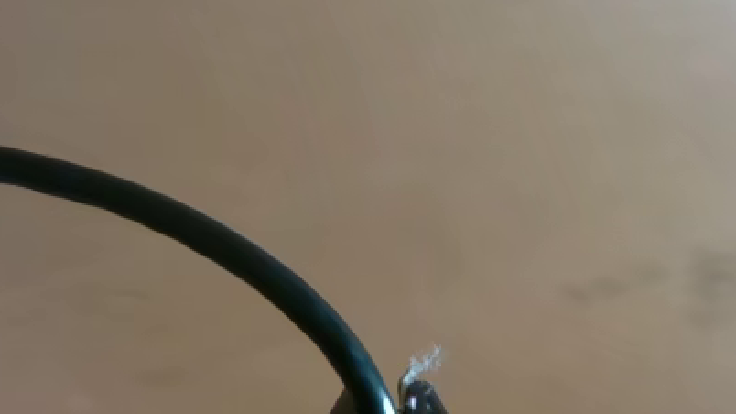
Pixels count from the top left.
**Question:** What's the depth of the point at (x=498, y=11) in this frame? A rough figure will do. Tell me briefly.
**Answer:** 28 cm or so.

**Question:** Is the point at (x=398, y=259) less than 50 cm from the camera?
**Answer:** yes

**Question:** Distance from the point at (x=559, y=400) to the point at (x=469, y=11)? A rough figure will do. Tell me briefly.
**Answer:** Just about 43 cm.

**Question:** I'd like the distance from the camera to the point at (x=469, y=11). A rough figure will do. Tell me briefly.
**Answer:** It's 28 cm away.

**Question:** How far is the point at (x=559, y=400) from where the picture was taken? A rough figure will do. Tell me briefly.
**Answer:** Estimated at 58 cm.

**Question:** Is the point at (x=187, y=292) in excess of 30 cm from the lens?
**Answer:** yes

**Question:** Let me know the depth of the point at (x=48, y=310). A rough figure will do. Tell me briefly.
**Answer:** Its depth is about 41 cm.

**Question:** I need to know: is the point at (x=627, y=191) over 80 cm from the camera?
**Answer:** no

